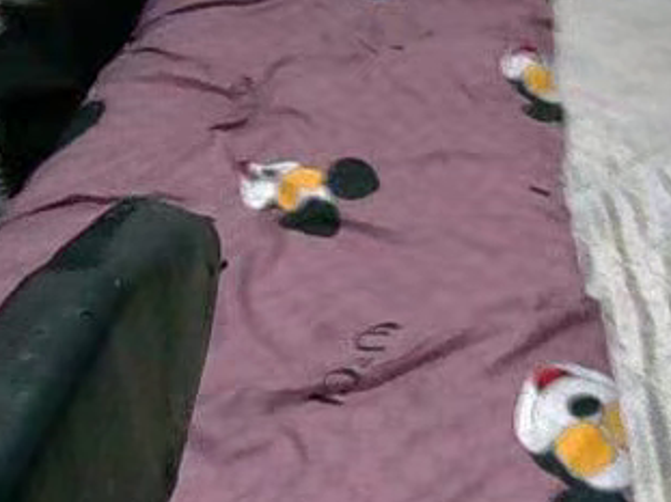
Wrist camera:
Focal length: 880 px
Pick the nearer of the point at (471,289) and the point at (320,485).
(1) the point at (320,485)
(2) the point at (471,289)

1

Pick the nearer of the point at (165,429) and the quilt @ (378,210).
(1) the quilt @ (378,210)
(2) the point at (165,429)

2

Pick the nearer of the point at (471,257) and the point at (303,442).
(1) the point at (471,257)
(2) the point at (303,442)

2

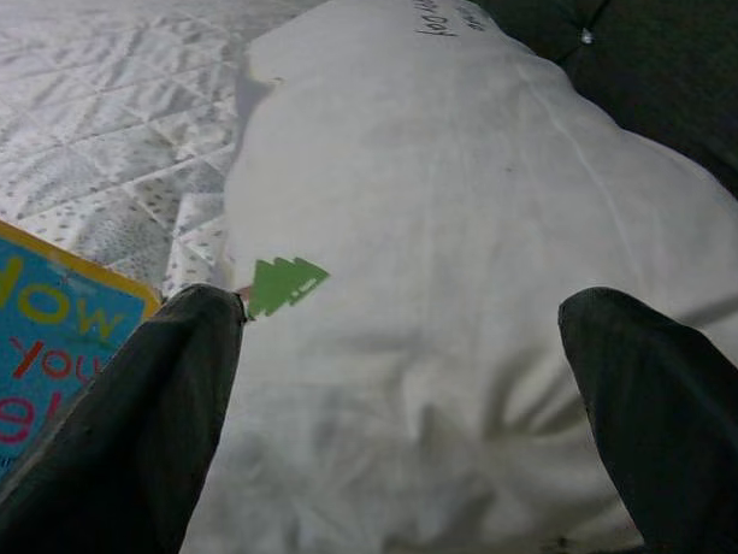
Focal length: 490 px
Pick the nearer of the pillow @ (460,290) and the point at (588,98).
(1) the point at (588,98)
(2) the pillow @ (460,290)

2

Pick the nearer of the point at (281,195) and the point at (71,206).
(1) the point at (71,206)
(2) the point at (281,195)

2

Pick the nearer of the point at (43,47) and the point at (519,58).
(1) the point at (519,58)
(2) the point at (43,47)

1

